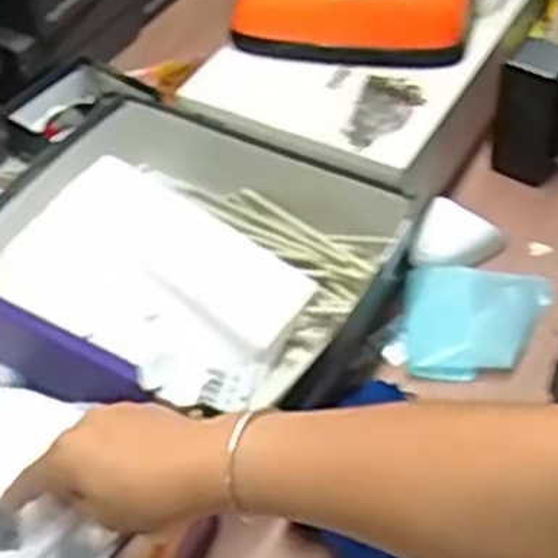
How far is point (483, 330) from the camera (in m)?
0.800
